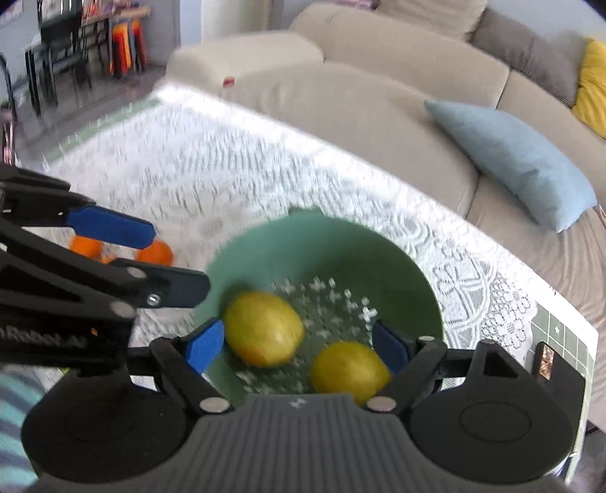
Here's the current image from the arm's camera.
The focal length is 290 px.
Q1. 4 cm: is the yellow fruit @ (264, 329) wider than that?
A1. Yes.

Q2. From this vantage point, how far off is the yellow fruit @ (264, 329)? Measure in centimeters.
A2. 21.7 cm.

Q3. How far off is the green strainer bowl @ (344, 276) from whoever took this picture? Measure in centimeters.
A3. 29.8 cm.

